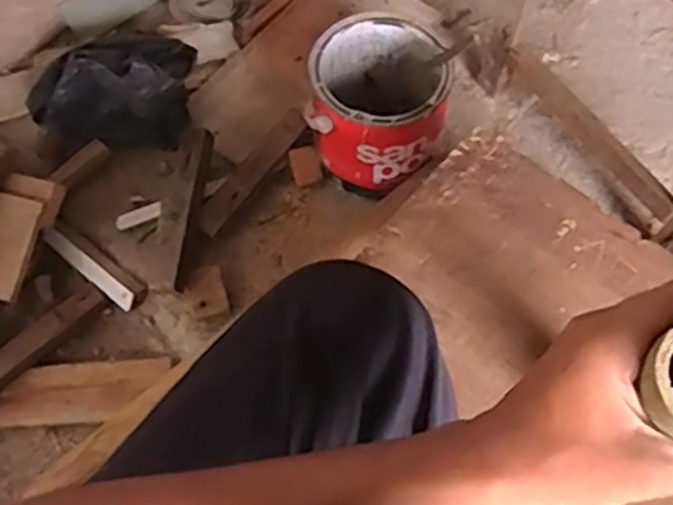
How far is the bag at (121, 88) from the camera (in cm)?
90.2
